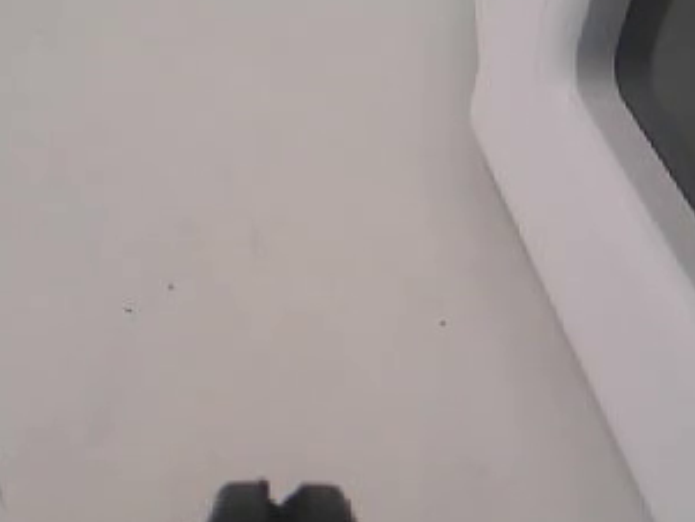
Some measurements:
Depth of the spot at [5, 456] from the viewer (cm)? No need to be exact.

It's about 27 cm away.

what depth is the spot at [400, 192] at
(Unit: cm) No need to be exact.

Its depth is about 37 cm.

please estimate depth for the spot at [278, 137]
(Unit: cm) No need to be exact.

39 cm from the camera.

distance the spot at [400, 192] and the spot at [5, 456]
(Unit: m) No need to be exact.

Close to 0.16 m.

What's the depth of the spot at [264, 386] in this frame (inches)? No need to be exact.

Close to 12 in.

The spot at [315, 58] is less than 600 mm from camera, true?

Yep

